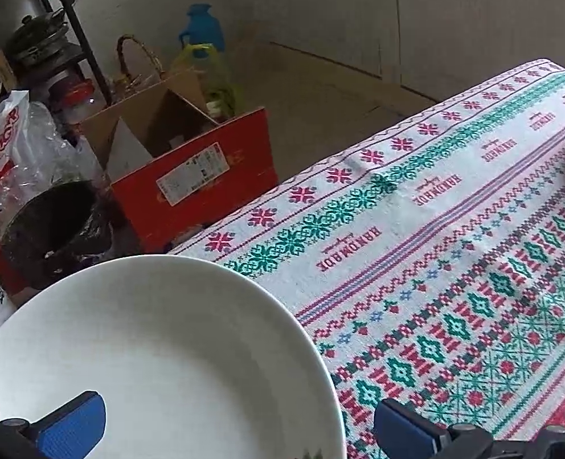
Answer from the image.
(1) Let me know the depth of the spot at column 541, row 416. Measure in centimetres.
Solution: Roughly 14.3 cm.
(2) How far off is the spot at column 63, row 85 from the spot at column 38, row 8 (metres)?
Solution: Straight line: 0.327 m.
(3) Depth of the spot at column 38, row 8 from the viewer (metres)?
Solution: Its depth is about 1.167 m.
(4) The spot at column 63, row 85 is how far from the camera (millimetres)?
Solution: 1253 mm.
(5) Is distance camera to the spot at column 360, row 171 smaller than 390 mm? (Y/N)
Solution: Y.
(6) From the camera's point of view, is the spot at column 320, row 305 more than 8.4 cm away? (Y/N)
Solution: Y.
